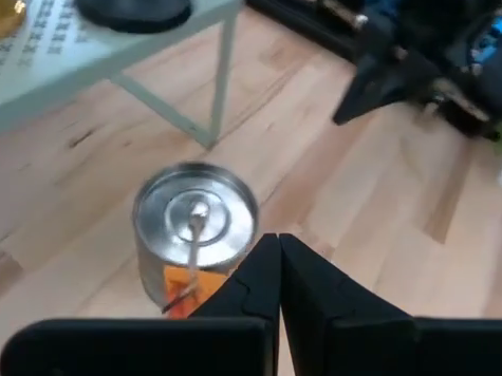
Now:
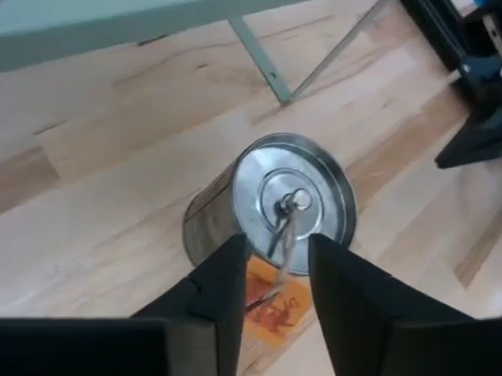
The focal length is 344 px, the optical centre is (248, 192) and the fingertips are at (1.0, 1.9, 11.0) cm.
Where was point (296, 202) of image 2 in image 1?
[195, 213]
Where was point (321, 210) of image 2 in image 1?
[224, 209]
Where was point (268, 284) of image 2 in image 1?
[185, 283]
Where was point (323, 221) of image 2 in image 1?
[230, 217]
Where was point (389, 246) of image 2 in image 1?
[348, 230]
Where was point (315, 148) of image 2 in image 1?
[197, 165]
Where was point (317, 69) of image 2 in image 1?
[216, 103]
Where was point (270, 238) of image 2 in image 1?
[185, 248]
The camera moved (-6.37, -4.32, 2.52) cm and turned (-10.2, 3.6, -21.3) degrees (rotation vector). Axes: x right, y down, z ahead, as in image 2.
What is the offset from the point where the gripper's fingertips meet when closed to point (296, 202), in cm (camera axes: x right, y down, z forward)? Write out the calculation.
Match in image 1: (195, 213)
Lens distortion: small
With the camera's turn undone = (195, 213) rotated by (10.2, -3.6, 21.3) degrees = (180, 128)
Disparity in x = 180 - 296 = -116 px
Pixels from centre = 180 - 248 = -68 px
Depth = (focal length * move right - pixels from centre * move ahead) / disparity = (344 * (-6.37) - (-68) * 2.52) / (-116) = (-2191.28 - (-171.36)) / (-116) = -2019.92 / (-116) = 17.4 cm
Right of the camera = (x - centre x) * depth / focal length = (296 - 248) * 17.4 / 344 = 2.4 cm
Down from the camera = (y - centre y) * depth / focal length = (202 - 192) * 17.4 / 344 = 0.5 cm
From the fingertips = (right, down, depth) - fingertips = (2.4, 0.5, 17.4) - (1.0, 1.9, 11.0) = (1.4, -1.4, 6.4) cm
Between the fingers? no
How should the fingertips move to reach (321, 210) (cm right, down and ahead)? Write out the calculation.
Match in image 1: (224, 209)
Lens distortion: small
With the camera's turn undone = (224, 209) rotated by (10.2, -3.6, 21.3) degrees = (209, 135)
Disparity in x = 209 - 321 = -112 px
Pixels from centre = 209 - 248 = -39 px
Depth = (focal length * move right - pixels from centre * move ahead) / disparity = (344 * (-6.37) - (-39) * 2.52) / (-112) = (-2191.28 - (-98.28)) / (-112) = -2093 / (-112) = 18.7 cm
Right of the camera = (x - centre x) * depth / focal length = (321 - 248) * 18.7 / 344 = 4.0 cm
Down from the camera = (y - centre y) * depth / focal length = (210 - 192) * 18.7 / 344 = 1.0 cm
From the fingertips = (right, down, depth) - fingertips = (4.0, 1.0, 18.7) - (1.0, 1.9, 11.0) = (3.0, -0.9, 7.7) cm
Between the fingers? no
